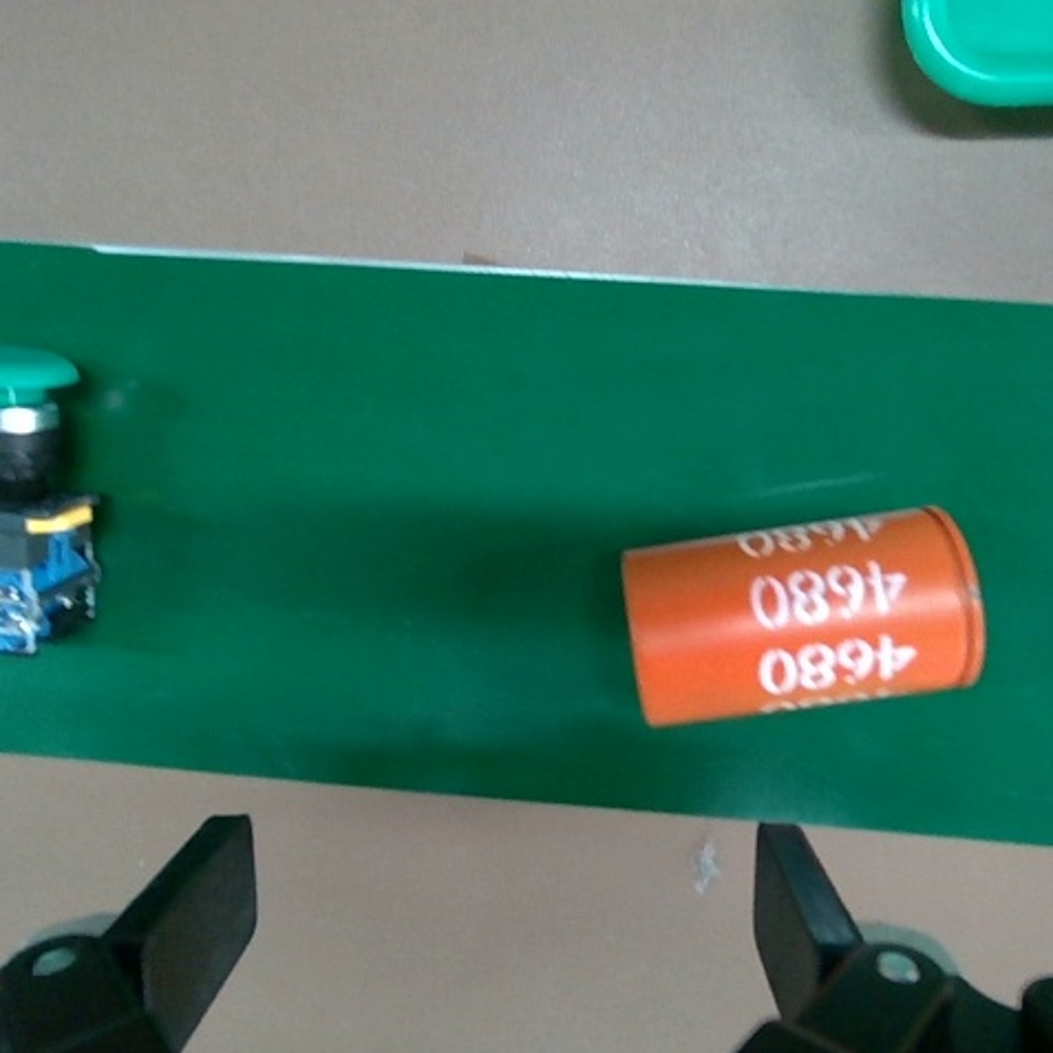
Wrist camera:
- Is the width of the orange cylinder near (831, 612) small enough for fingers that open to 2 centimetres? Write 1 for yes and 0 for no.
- 0
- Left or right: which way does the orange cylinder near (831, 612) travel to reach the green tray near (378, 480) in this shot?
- Left
